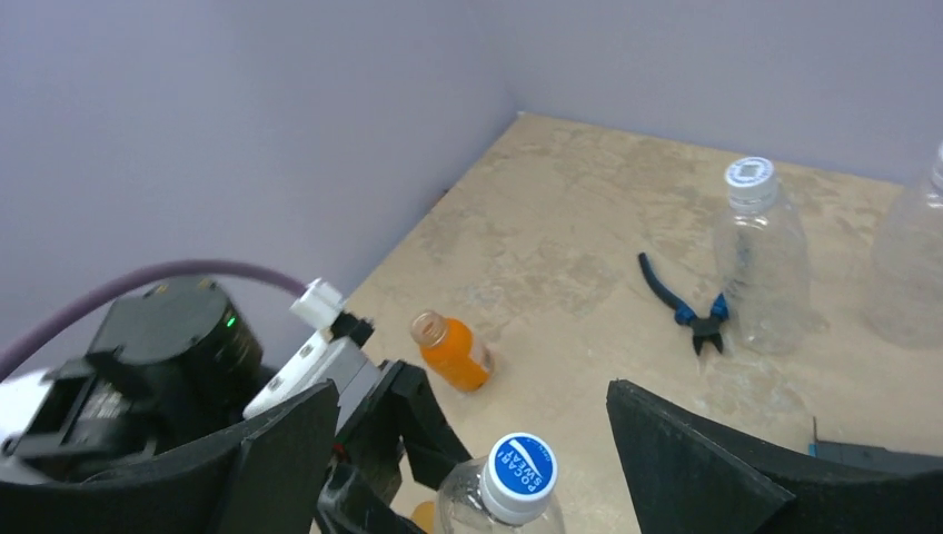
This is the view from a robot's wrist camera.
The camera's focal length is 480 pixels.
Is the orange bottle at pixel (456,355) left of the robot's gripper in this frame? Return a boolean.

True

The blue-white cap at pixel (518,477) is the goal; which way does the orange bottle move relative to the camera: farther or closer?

Closer

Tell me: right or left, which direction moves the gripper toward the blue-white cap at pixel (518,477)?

Right

